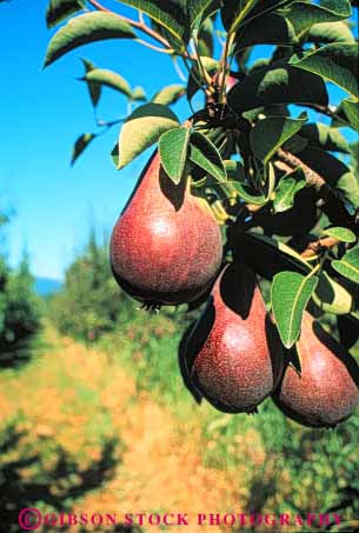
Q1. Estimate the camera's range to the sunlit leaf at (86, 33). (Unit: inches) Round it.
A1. 23in

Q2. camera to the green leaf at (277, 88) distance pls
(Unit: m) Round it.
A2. 0.54m

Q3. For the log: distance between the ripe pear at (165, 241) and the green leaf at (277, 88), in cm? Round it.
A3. 12cm

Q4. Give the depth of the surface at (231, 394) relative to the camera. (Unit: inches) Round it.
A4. 22in

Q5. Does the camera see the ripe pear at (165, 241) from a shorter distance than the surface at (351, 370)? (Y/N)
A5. Y

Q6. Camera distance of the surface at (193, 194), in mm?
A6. 560mm

